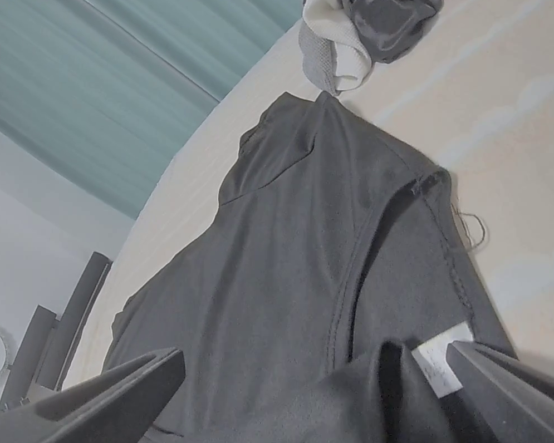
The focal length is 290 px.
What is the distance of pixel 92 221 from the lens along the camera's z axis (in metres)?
2.42

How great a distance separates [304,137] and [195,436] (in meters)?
0.25

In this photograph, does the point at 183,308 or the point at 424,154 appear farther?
the point at 183,308

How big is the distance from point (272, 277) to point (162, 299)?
233 mm

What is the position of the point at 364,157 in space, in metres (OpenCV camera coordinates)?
(0.054, -0.040, 0.171)

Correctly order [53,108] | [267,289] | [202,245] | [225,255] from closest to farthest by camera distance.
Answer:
1. [267,289]
2. [225,255]
3. [202,245]
4. [53,108]

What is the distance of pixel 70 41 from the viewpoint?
1.43 metres

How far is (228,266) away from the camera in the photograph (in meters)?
0.25

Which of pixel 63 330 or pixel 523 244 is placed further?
pixel 63 330

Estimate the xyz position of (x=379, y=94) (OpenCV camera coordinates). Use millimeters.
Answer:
(85, -107, 220)

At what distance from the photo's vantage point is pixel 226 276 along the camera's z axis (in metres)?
0.25

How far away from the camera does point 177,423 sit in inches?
7.47

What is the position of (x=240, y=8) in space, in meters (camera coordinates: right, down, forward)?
(-0.212, -1.100, 1.275)

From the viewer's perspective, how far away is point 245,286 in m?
0.22

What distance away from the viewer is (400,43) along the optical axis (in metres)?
0.22

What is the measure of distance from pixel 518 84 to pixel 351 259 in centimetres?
13.4

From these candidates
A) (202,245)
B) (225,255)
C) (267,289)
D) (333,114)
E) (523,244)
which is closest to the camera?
(523,244)

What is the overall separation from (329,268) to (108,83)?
2117mm

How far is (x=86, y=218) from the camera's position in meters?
2.39

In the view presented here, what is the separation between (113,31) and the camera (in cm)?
140.1

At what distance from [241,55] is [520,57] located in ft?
5.33

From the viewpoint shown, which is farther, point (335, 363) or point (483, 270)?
point (335, 363)

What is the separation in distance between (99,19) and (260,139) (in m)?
1.81
